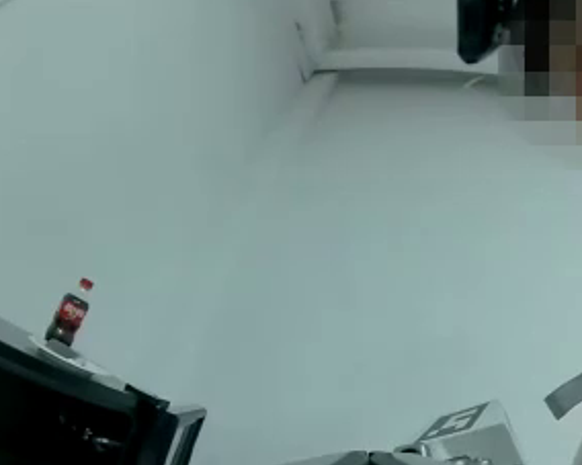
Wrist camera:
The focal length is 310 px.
Please tell me whether the spot at 449,343 or the spot at 496,386 is farther from the camera.
the spot at 449,343

Seen from the camera, which is farther off, the spot at 447,50 or the spot at 359,187?
the spot at 447,50

Give the range difference of the spot at 277,160 relative to the spot at 482,453. Use mm.
~1238 mm

Camera-to-spot at 488,269 range (mm)?
~814 mm

What's the distance between the spot at 449,343 and the spot at 447,50 (mm)?
~1510 mm

